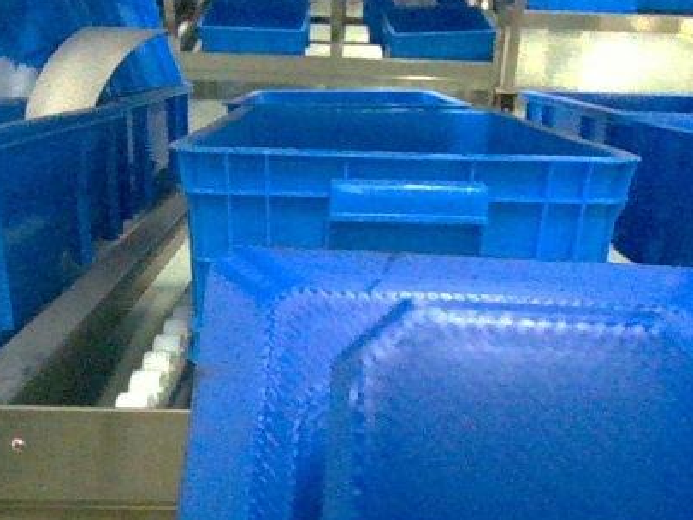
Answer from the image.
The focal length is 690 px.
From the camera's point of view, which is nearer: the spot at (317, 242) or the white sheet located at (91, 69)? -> Closer: the spot at (317, 242)
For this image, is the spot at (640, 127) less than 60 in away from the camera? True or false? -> true
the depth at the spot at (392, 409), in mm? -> The depth is 65 mm.
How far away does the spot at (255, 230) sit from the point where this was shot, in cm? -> Approximately 48.0 cm.
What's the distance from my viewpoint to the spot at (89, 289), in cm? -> 62.3 cm or so.
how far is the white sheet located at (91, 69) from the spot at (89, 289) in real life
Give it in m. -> Best guess: 0.300 m.
